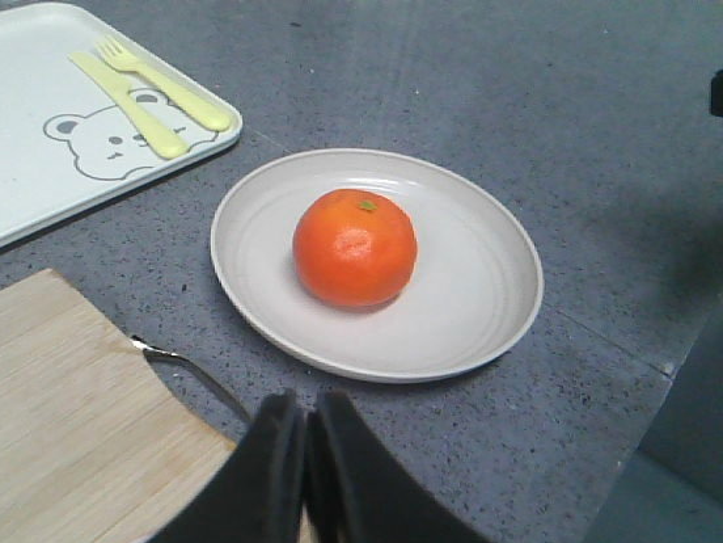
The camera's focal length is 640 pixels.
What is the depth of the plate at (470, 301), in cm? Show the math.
True size ≈ 19.5 cm
Edge pixels: (210, 232), (541, 299)
Size in pixels = √((541 - 210)² + (299 - 232)²) = 338 px
Depth = focal length · true size / size in pixels = 640 · 19.5 / 338 = 36.9 cm
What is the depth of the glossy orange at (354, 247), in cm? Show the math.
True size ≈ 7.0 cm
Edge pixels: (294, 247), (417, 247)
Size in pixels = 417 - 294 = 123 px
Depth = focal length · true size / size in pixels = 640 · 7.0 / 123 = 36.4 cm
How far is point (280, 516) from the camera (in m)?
0.082
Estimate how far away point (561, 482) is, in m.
0.317
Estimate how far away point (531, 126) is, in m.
0.557
